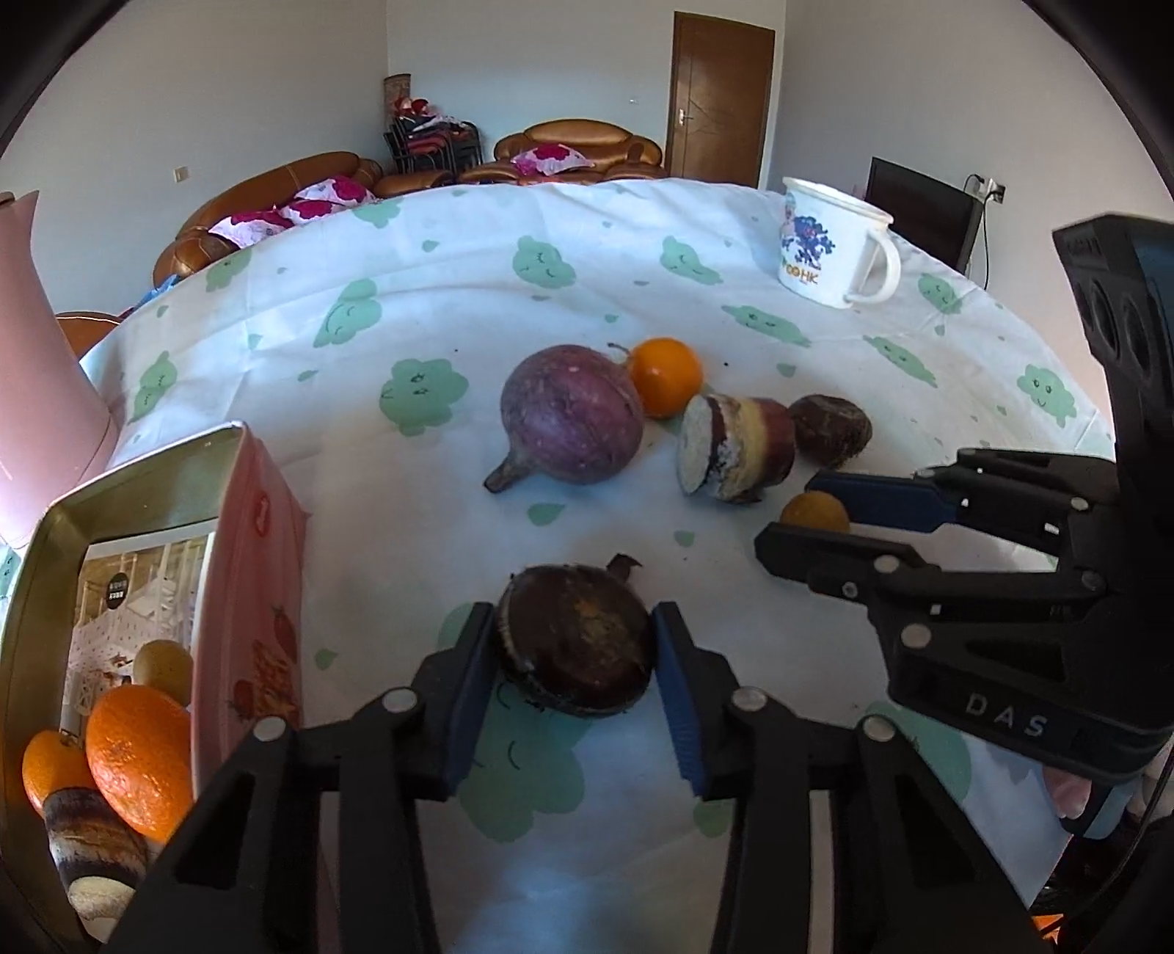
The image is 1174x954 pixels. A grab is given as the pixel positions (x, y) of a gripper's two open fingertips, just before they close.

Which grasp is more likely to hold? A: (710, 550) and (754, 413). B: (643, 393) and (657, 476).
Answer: A

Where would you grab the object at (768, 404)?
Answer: [[676, 417], [726, 527]]

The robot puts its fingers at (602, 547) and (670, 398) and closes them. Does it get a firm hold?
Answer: No

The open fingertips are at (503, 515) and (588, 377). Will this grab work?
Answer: Yes

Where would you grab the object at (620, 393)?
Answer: [[496, 413], [658, 462]]

